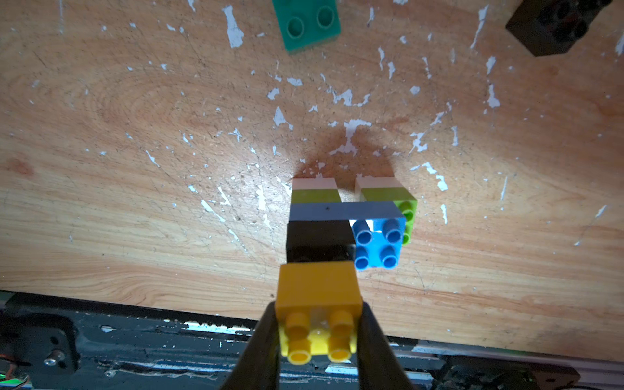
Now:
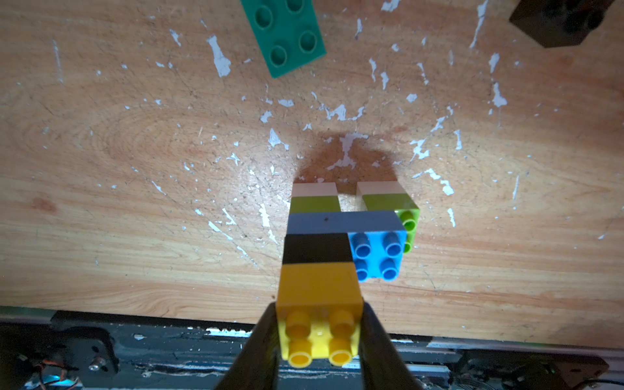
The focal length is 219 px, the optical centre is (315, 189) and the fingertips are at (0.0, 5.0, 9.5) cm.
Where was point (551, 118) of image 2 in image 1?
[537, 123]
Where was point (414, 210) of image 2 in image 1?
[412, 201]
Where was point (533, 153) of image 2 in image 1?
[521, 156]
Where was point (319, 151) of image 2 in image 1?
[323, 135]
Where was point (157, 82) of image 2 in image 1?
[165, 45]
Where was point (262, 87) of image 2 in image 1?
[273, 63]
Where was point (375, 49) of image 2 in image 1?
[385, 38]
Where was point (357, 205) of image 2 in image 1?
[357, 197]
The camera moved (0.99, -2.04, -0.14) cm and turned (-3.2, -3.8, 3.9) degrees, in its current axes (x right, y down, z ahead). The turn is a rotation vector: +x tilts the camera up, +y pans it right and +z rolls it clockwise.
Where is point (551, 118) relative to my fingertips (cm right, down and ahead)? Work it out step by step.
Match in image 1: (537, 123)
Lens distortion: small
Corrected for the turn = (537, 123) rotated by (3.2, 3.8, -3.9) degrees = (568, 87)
Disparity in y = 87 − 118 = -31 px
Pixels from centre = 87 − 189 = -102 px
Depth = (focal length × move down − pixels from centre × move ahead) ÷ disparity = (219 × (-2.04) − (-102) × (-0.14)) ÷ (-31) = (-446.76 − 14.28) ÷ (-31) = -461.04 ÷ (-31) = 14.9 cm
Right of the camera ≈ 16.0 cm
Down from the camera ≈ -4.5 cm
From the fingertips = (right, down, depth) − fingertips = (16.0, -4.5, 14.9) − (0.0, 5.0, 9.5) = (16.0, -9.5, 5.4) cm
Between the fingers? no
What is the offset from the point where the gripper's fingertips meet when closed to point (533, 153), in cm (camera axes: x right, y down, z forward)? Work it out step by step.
Match in image 1: (521, 156)
Lens distortion: small
Corrected for the turn = (521, 156) rotated by (3.2, 3.8, -3.9) degrees = (550, 125)
Disparity in y = 125 − 153 = -28 px
Pixels from centre = 125 − 189 = -64 px
Depth = (focal length × move down − pixels from centre × move ahead) ÷ disparity = (219 × (-2.04) − (-64) × (-0.14)) ÷ (-28) = (-446.76 − 8.96) ÷ (-28) = -455.72 ÷ (-28) = 16.3 cm
Right of the camera ≈ 16.2 cm
Down from the camera ≈ -2.5 cm
From the fingertips = (right, down, depth) − fingertips = (16.2, -2.5, 16.3) − (0.0, 5.0, 9.5) = (16.2, -7.5, 6.8) cm
Between the fingers? no
